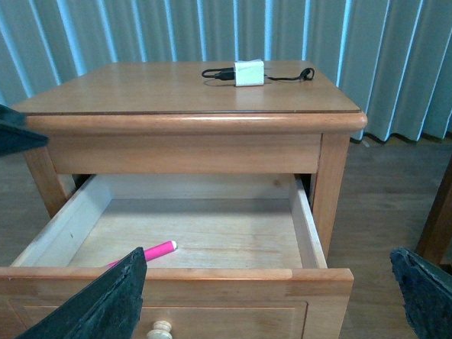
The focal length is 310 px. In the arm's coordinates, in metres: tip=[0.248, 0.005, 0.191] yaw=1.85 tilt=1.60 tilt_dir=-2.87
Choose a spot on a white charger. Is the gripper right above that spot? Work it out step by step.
White charger: pixel (250, 73)
Spot straight below the gripper: below the picture
Error right in the picture: about 0.008 m
Error up in the picture: about 0.440 m
Picture right, in the arm's axes = (cos(yaw), sin(yaw)) = (cos(1.85), sin(1.85)) = (-0.276, 0.961)
Picture up, in the arm's axes = (-sin(yaw), cos(yaw)) = (-0.961, -0.276)
Move = error right * picture right + error up * picture up = 0.008 * (-0.276, 0.961) + 0.440 * (-0.961, -0.276) = (-0.425, -0.114) m
New position = tip + move = (0.248, 0.005) + (-0.425, -0.114) = (-0.177, -0.109) m
Length of the move = sqrt((-0.425)^2 + (-0.114)^2) = 0.440 m
Lined up (within 0.02 m)? 0.440 >= 0.02, so no
